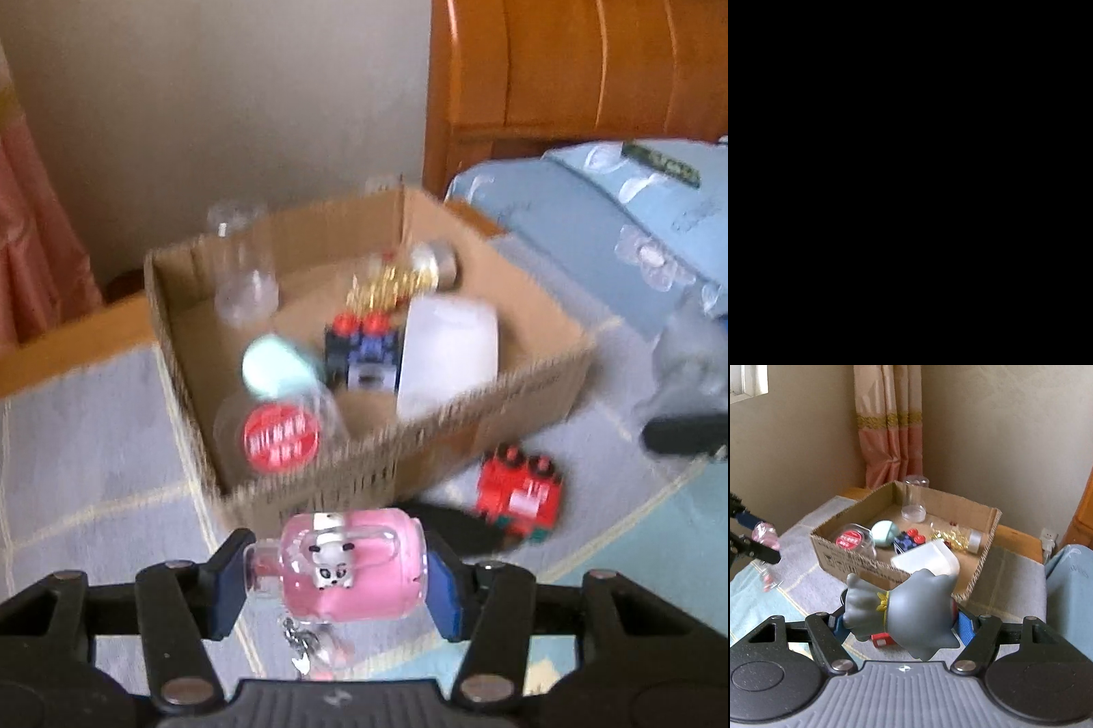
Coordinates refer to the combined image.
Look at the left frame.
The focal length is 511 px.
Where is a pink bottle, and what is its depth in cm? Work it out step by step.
Pixel: (351, 570)
Endpoints: (336, 512), (344, 623)
Size in the image = √((344 - 336)² + (623 - 512)²) = 111 px
Real size ≈ 3.1 cm
Depth = focal length · real size / size in the image = 511 · 3.1 / 111 = 14.3 cm
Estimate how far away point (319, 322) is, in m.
0.406
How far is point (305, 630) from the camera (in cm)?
26.8
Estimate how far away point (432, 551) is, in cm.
13.2
